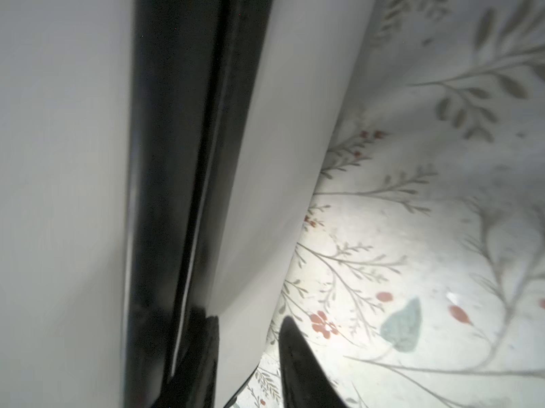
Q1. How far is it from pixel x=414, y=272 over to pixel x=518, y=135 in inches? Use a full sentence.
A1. The 3D distance between pixel x=414, y=272 and pixel x=518, y=135 comes to 2.7 inches.

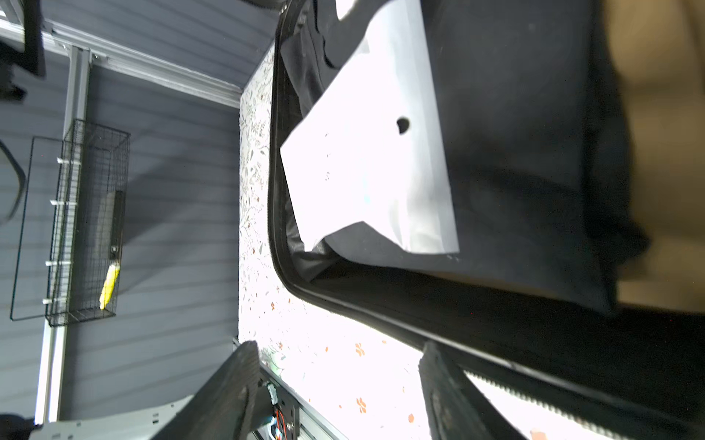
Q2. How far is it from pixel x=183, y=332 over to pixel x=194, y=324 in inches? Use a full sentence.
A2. The 3D distance between pixel x=183, y=332 and pixel x=194, y=324 comes to 1.1 inches.

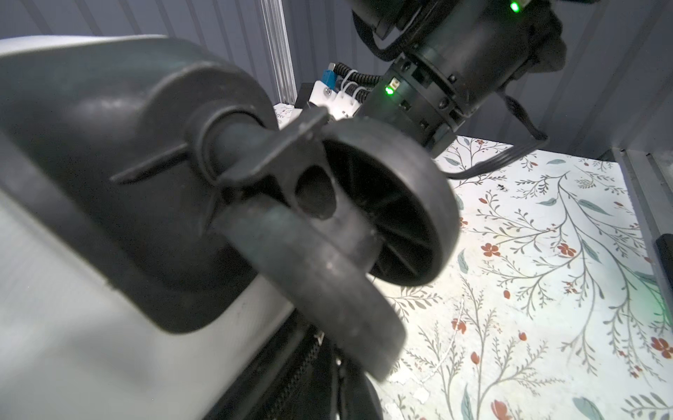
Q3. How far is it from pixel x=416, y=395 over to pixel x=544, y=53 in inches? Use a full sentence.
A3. The 3D distance between pixel x=416, y=395 and pixel x=544, y=53 comes to 8.8 inches.

